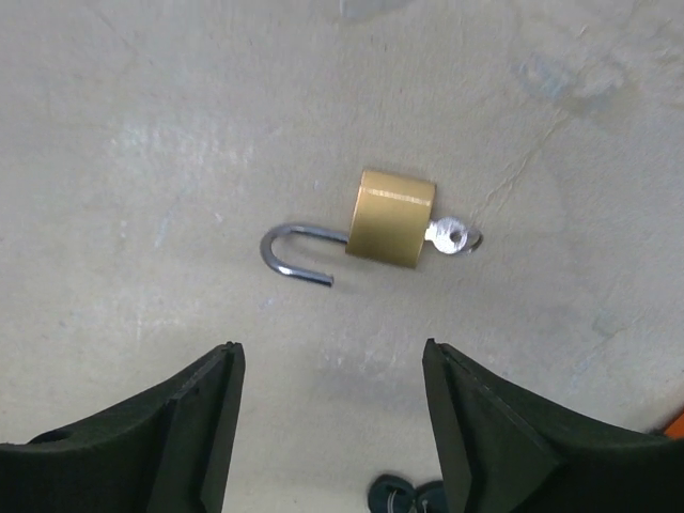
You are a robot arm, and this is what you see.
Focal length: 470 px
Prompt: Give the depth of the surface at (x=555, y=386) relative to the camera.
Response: About 8.7 in.

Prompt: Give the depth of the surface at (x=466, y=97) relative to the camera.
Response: About 7.7 in.

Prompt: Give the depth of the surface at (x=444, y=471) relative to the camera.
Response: About 4.8 in.

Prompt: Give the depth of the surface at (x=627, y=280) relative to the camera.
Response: About 8.3 in.

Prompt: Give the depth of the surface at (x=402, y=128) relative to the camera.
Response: About 7.8 in.

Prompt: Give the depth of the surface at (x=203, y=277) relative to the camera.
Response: About 8.4 in.

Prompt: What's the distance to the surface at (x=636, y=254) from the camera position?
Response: About 8.2 in.

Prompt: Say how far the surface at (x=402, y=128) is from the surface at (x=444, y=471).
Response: About 5.3 in.

